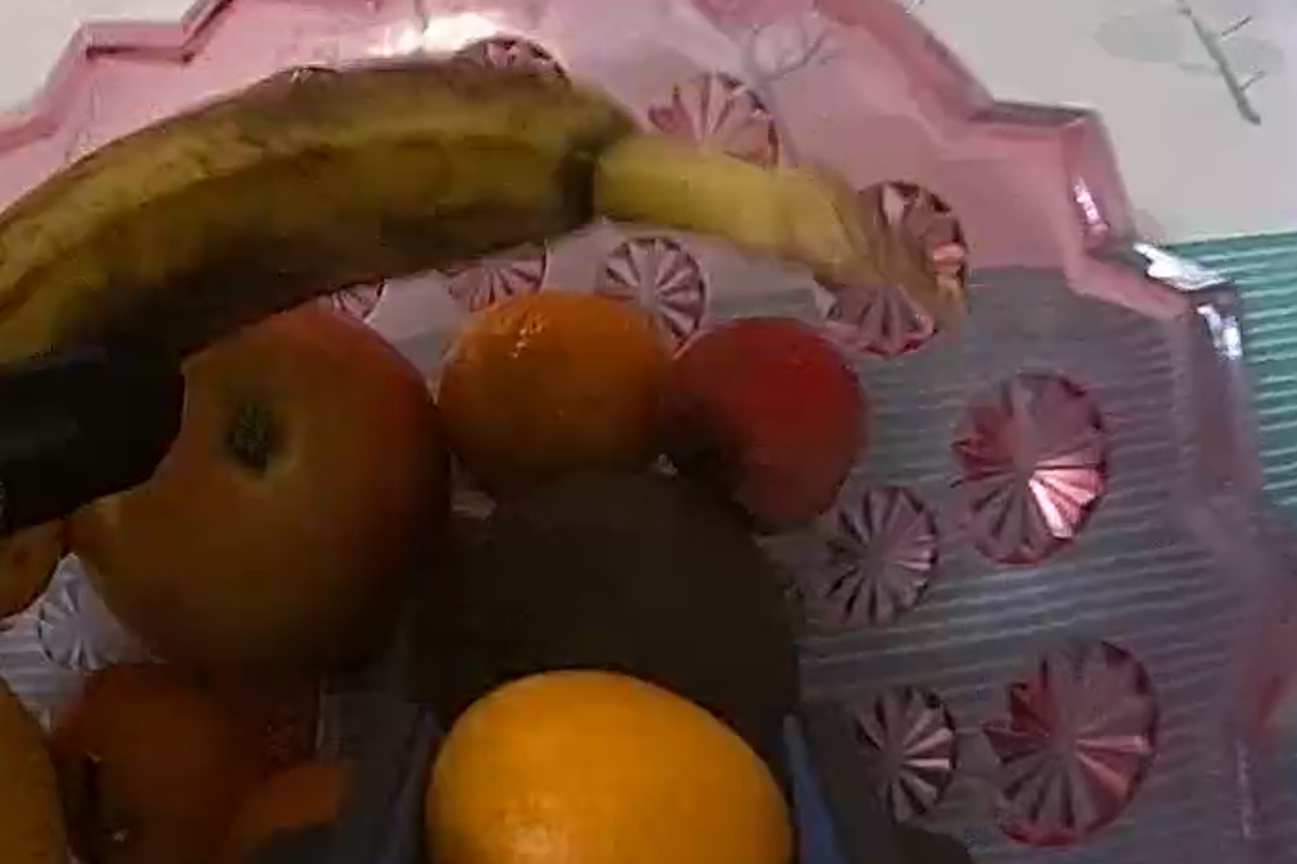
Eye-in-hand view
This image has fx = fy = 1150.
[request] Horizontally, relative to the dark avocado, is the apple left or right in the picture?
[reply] left
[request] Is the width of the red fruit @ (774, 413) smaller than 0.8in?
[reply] No
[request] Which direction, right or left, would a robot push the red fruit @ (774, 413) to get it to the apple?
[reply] left
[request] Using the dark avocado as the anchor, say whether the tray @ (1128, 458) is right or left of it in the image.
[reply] right
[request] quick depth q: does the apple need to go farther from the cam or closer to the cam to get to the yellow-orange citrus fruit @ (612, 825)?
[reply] closer
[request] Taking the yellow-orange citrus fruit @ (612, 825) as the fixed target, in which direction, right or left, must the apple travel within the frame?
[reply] right
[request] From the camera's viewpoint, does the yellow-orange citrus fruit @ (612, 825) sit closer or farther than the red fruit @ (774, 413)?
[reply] closer
